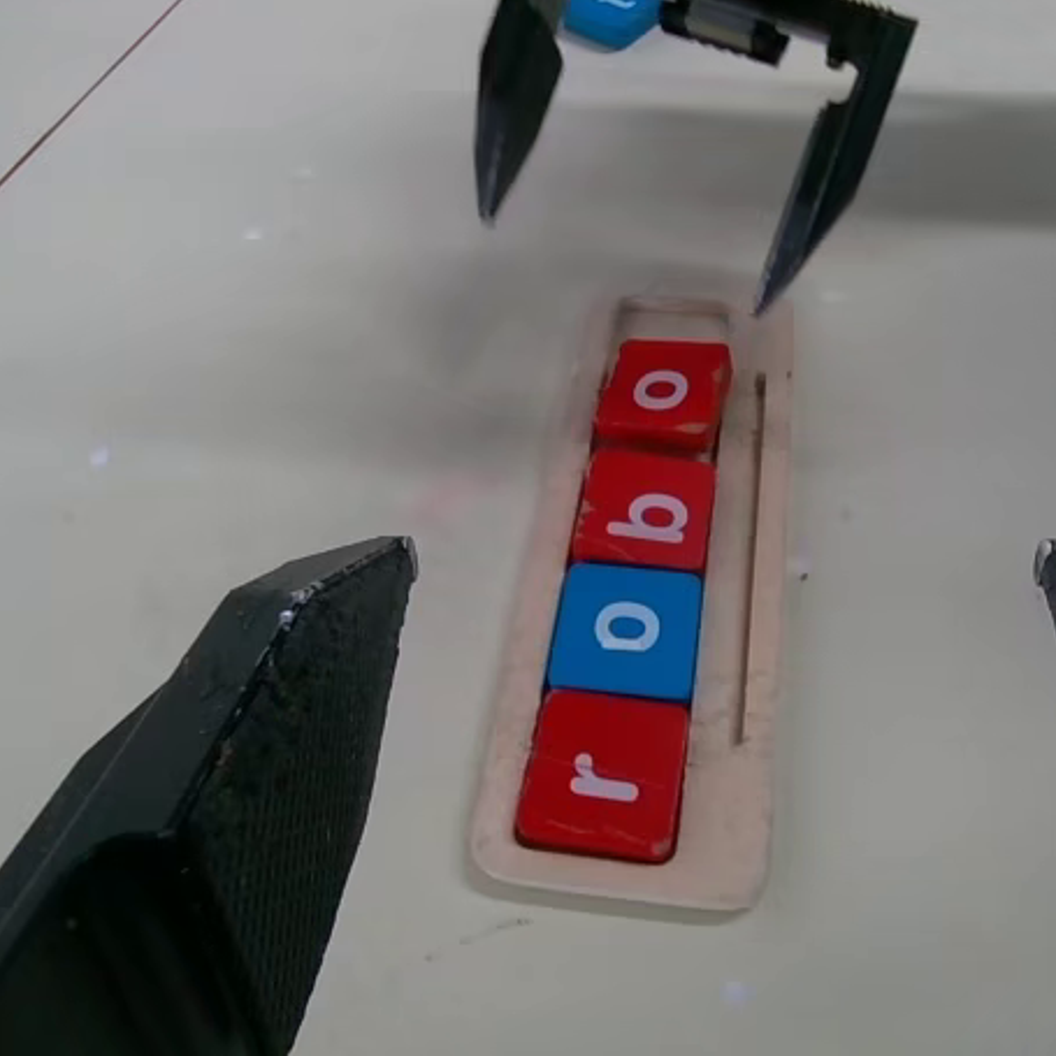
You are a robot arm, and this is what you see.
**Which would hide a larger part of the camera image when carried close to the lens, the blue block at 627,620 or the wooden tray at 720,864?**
The wooden tray.

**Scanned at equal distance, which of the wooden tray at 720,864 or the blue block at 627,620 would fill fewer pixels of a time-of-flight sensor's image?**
The blue block.

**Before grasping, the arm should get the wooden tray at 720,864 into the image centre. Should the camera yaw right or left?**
Right.

